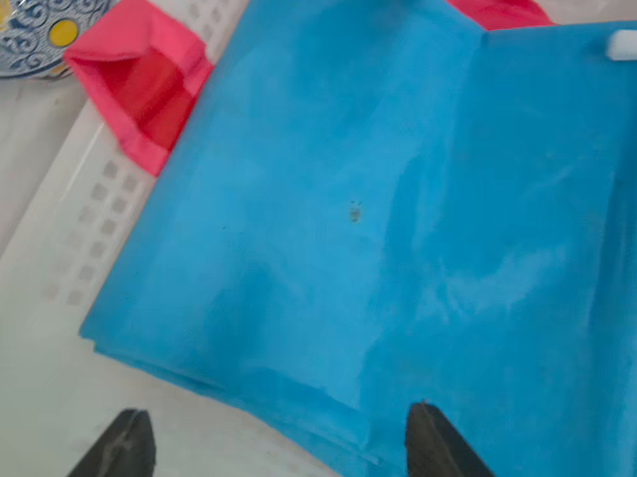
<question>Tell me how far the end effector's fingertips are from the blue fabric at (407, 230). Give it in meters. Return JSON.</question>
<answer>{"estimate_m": 0.137}</answer>
